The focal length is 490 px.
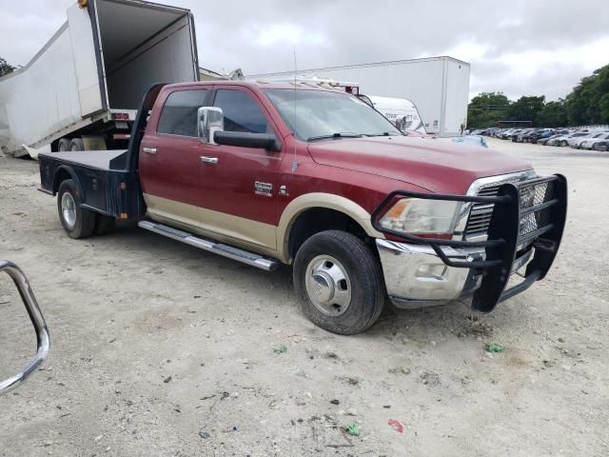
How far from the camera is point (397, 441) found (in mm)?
2639

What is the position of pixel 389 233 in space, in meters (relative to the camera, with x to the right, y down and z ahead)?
(0.56, 0.03, 3.26)

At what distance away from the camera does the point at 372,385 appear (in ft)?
10.3

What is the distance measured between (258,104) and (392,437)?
286cm

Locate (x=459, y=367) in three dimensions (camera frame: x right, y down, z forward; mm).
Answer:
(1062, 951, 3398)

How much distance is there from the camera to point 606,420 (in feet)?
9.25

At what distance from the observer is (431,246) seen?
315 cm

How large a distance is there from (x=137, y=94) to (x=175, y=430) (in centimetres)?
1209

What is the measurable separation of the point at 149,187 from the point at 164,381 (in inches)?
109

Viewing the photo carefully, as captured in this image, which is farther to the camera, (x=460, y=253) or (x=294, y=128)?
(x=294, y=128)

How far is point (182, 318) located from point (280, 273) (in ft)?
4.43

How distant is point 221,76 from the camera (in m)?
12.3

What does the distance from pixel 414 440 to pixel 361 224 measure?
1.41 meters

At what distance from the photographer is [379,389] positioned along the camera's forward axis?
310cm

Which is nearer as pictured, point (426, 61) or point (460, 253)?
point (460, 253)

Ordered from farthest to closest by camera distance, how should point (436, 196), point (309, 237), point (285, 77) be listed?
1. point (285, 77)
2. point (309, 237)
3. point (436, 196)

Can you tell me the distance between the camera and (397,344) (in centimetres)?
369

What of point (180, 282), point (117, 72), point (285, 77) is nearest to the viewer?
point (180, 282)

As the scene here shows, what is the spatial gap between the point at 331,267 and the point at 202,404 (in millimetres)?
1377

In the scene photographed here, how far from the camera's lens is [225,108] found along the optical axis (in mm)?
4598

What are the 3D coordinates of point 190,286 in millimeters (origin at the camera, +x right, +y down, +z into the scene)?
(-1095, 554, 4766)

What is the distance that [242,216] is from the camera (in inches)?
171

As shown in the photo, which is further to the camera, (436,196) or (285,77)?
(285,77)
